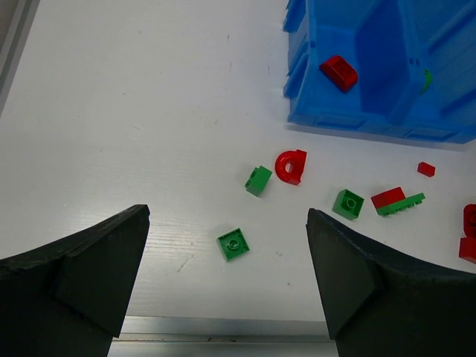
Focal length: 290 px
If a reach ended at the green square at (233, 245) instead of the small green brick at (347, 206), which way must the arm go to fix it, left or right?
right
If a robot asked for the item further left, in the camera's view, chose wrongly, which did it take, the green square at (233, 245) or the small green brick at (347, 206)?
the small green brick
